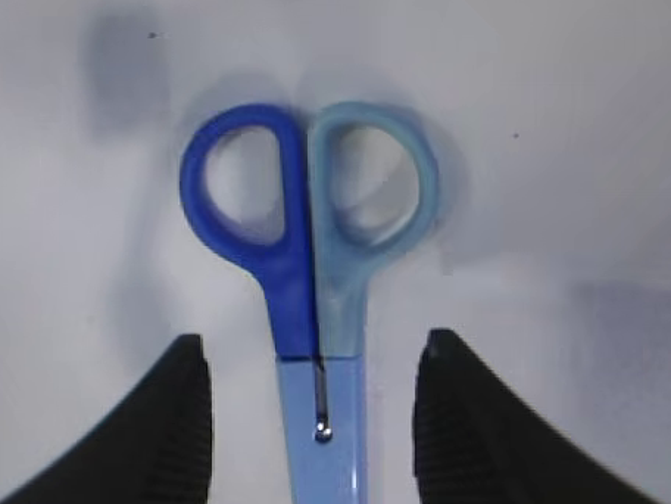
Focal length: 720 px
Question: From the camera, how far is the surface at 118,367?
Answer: 169 mm

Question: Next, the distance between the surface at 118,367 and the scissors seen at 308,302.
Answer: 50 mm

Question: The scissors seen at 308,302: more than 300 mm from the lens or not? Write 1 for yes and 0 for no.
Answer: 0

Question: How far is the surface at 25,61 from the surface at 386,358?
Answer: 100 mm

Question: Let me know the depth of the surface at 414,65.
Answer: 144 mm

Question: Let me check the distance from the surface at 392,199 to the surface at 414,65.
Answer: 28 mm

